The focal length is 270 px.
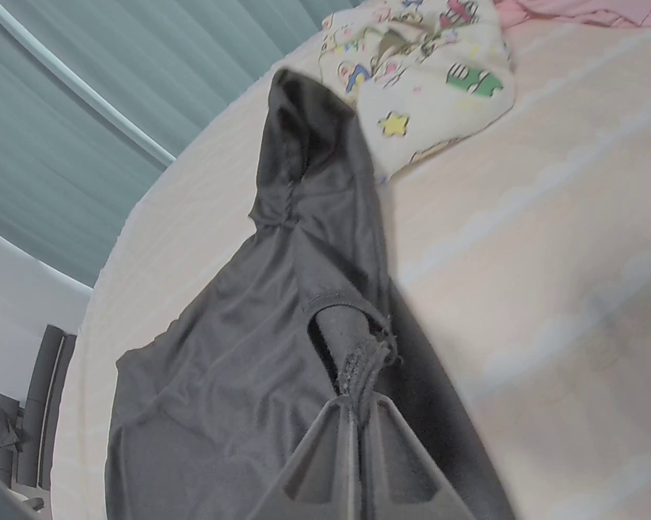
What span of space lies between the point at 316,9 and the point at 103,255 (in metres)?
2.23

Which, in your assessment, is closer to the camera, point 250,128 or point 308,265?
point 308,265

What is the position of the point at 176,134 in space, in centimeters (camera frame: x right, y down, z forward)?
(-85.0, -69.6, 136.4)

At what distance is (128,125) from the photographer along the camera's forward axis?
123.0cm

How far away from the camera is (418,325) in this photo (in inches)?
5.63

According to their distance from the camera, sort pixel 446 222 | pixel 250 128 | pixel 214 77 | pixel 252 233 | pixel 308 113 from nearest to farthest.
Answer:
1. pixel 446 222
2. pixel 308 113
3. pixel 252 233
4. pixel 250 128
5. pixel 214 77

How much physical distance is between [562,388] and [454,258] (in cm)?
9.2

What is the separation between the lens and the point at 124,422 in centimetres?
29.6

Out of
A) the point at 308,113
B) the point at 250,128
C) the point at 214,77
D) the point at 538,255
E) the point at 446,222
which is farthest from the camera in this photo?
the point at 214,77

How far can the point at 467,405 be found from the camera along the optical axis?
11.3cm

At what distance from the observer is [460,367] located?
124 mm

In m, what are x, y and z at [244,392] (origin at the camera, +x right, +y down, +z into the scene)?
(-0.063, 0.101, 0.195)

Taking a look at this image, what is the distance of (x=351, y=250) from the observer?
182mm

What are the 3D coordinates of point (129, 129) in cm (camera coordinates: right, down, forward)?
(-109.9, -71.1, 124.7)

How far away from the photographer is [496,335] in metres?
0.12

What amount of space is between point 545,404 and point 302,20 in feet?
5.14

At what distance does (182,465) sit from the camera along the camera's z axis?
0.20m

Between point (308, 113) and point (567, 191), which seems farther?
point (308, 113)

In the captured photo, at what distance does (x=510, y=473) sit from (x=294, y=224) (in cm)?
22.8

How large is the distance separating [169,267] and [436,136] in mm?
455

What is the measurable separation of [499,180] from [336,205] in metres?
0.12

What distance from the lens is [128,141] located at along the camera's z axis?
1300 mm

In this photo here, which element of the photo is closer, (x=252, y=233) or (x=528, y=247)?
(x=528, y=247)
